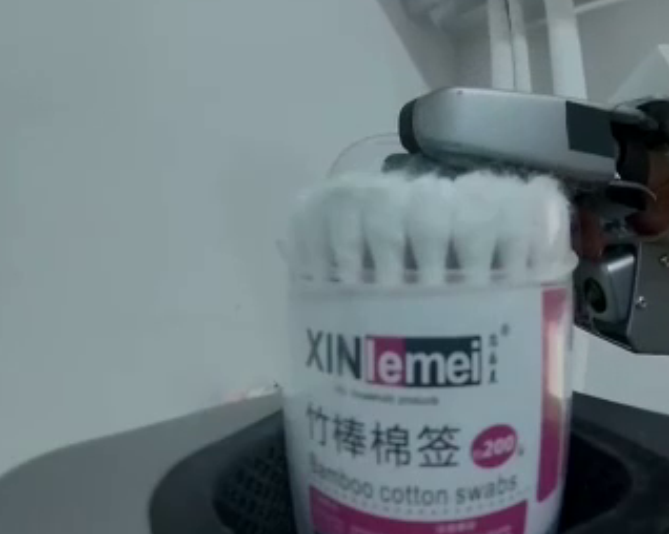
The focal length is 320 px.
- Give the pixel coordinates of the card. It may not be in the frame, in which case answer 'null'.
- null
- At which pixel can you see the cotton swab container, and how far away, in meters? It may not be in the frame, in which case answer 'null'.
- x=428, y=394, 0.059 metres
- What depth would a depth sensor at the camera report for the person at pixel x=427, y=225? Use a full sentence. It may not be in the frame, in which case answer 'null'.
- null
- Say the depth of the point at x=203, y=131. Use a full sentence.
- From the viewpoint of this photo, the point at x=203, y=131 is 0.646 metres away.
